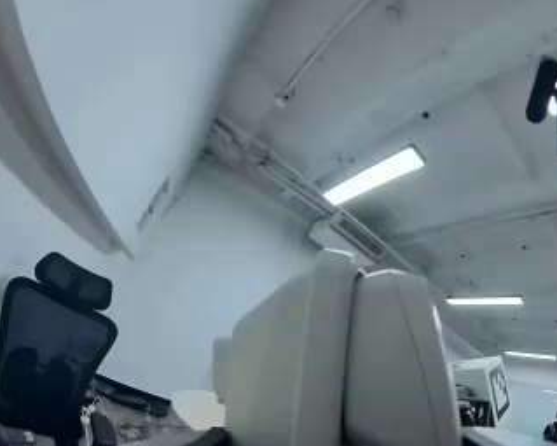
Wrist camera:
- From the camera's point of view, which is nearer: the point at (304, 324) or the point at (385, 102)?
- Pretty sure it's the point at (304, 324).
- Please identify which of the point at (217, 219) and the point at (479, 177) is nearest the camera.
- The closer one is the point at (479, 177).
- So how much further back is the point at (435, 273) than the point at (248, 348), then?
- Estimated 395 cm.
- How far back from the lens is the point at (278, 144)?
- 330 cm.
